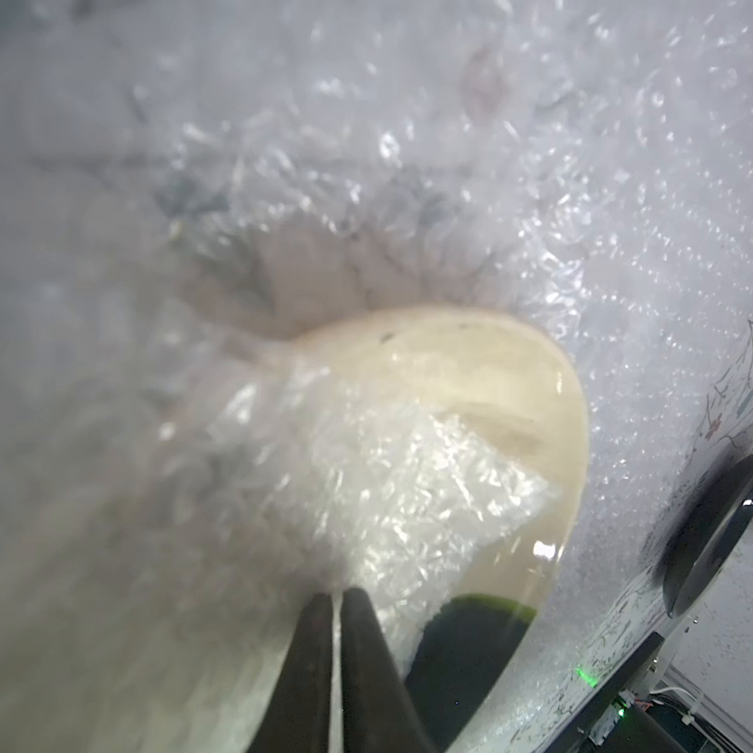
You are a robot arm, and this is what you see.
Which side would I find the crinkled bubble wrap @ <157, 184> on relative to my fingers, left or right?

left

